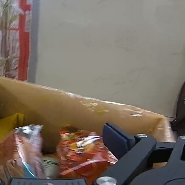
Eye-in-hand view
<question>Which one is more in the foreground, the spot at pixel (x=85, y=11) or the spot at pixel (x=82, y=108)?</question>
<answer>The spot at pixel (x=82, y=108)</answer>
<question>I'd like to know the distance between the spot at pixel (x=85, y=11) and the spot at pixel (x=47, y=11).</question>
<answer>0.9 ft</answer>
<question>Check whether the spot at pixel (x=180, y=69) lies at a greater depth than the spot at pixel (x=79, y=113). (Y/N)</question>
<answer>Y</answer>
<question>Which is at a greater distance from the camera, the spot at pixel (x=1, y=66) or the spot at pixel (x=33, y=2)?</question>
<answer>The spot at pixel (x=33, y=2)</answer>
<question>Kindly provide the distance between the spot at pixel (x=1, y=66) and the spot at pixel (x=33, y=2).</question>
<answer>1.8 ft</answer>
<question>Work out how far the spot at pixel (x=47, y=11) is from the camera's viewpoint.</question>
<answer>4.3 ft</answer>
